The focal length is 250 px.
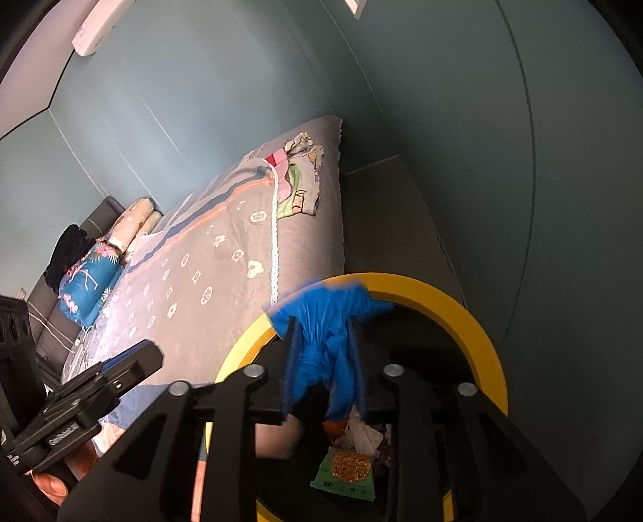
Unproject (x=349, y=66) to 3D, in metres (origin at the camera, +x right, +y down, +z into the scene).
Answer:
(0.156, -1.181, 1.157)

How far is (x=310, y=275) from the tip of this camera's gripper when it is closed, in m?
0.344

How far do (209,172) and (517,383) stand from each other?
2108 millimetres

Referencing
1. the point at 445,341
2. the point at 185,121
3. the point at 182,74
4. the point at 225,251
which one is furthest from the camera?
the point at 185,121

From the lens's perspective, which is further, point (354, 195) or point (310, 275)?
point (354, 195)

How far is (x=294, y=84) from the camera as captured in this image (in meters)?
1.264

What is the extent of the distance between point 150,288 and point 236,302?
581 millimetres

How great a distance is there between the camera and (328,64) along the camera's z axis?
1.156 meters

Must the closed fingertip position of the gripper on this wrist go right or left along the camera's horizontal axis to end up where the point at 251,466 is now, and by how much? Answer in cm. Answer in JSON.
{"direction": "left", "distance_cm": 1.8}

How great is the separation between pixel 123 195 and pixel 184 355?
97.33 inches

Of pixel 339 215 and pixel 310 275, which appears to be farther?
pixel 339 215

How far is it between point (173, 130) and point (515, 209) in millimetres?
2087

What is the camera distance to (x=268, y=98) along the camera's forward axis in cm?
133.5

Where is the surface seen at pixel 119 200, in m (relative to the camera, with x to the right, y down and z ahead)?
(-2.167, -0.638, 1.910)

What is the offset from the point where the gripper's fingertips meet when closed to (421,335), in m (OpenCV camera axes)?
(0.087, 0.031, 0.074)

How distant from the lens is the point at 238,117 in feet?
4.664

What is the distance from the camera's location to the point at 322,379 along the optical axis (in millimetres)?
102

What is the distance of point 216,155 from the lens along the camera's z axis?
64.33 inches

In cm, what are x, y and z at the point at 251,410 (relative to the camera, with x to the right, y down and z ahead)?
(-2.1, 4.4, 6.1)

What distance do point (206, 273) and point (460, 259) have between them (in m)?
0.697

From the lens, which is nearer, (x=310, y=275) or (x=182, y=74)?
(x=310, y=275)

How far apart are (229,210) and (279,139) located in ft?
2.903

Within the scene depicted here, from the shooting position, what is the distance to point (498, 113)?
15.9 cm

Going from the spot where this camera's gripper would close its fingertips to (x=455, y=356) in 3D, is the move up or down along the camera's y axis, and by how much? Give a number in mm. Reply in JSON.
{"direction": "down", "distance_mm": 42}

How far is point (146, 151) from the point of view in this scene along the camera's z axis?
1.565 m

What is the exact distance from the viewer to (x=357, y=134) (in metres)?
1.488

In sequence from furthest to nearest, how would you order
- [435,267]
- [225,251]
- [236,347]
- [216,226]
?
[435,267]
[216,226]
[225,251]
[236,347]
